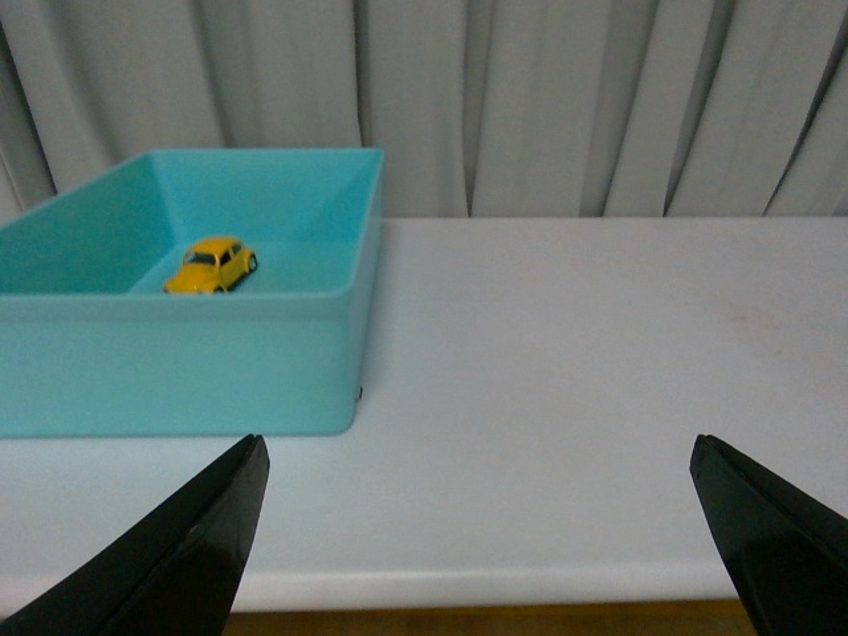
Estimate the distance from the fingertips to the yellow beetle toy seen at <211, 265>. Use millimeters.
437 mm.
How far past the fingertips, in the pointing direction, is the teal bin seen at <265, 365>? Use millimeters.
172 mm.
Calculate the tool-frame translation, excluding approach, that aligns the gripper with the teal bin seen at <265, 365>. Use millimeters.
Left 98 mm, then down 100 mm.
